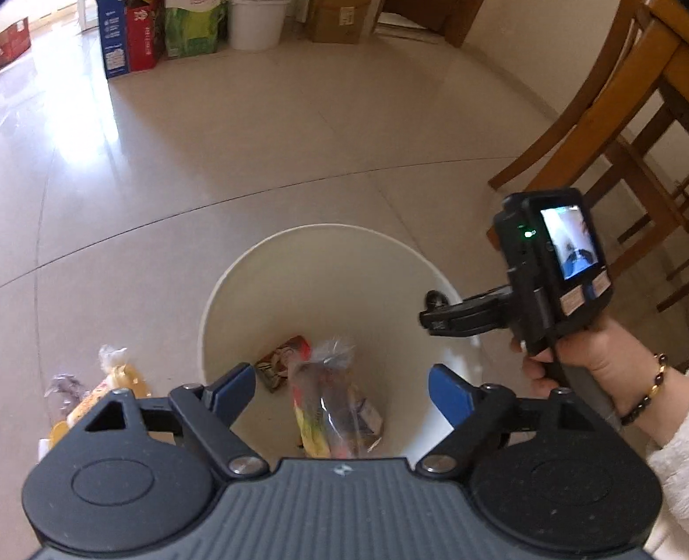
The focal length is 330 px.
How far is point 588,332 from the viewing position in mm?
176

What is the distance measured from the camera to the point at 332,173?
2.481 feet

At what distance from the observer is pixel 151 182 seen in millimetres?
620

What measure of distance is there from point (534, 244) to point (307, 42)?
1.503m

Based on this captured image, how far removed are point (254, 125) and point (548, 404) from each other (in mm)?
896

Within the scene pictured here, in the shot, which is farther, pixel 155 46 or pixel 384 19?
pixel 384 19

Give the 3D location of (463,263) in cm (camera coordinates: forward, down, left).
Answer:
(72.3, -4.0, -27.5)

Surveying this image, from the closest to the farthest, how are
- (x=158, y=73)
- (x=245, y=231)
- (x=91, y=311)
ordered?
(x=91, y=311), (x=245, y=231), (x=158, y=73)

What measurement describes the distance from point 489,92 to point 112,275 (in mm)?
1837

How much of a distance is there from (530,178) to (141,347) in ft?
4.212

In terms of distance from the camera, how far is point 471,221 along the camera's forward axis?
0.807m

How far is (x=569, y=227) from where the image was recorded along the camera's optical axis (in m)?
0.174

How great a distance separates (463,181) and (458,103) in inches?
22.91

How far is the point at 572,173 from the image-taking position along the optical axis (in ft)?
1.670

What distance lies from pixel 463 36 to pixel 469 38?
85mm

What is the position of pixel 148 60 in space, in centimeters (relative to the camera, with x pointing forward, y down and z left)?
(83.1, -81.2, 71.3)

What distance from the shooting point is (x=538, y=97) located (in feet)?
5.227

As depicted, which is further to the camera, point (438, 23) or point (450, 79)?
point (438, 23)

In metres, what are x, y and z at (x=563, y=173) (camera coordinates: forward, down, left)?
(0.530, -0.219, -0.443)

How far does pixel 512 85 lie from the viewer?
5.555ft

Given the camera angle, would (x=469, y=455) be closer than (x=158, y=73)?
Yes

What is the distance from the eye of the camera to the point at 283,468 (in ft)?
0.193

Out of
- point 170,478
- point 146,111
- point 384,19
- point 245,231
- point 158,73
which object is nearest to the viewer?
point 170,478
